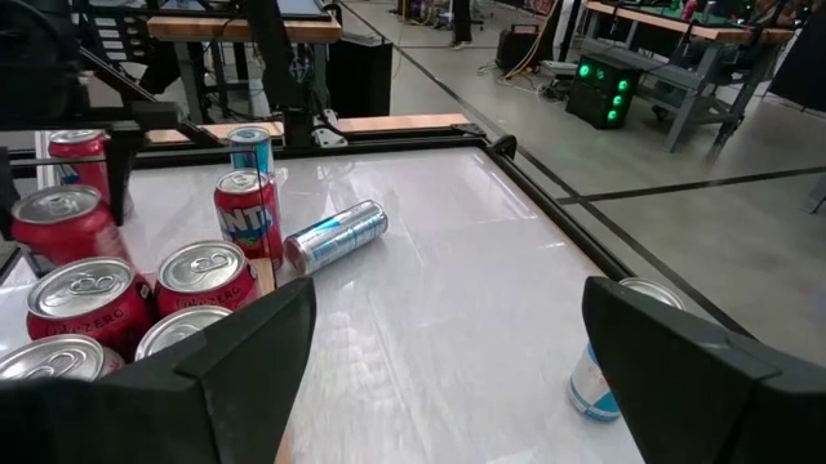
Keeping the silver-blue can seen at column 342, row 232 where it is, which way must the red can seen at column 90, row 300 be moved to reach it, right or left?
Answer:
right
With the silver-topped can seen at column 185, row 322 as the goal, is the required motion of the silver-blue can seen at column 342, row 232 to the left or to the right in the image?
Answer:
left
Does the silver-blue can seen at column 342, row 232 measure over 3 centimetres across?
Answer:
yes
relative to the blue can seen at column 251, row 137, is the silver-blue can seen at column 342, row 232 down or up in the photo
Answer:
down
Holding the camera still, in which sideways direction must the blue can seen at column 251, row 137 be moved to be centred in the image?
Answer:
right
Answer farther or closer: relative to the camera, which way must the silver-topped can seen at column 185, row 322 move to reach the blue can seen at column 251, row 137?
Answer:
farther
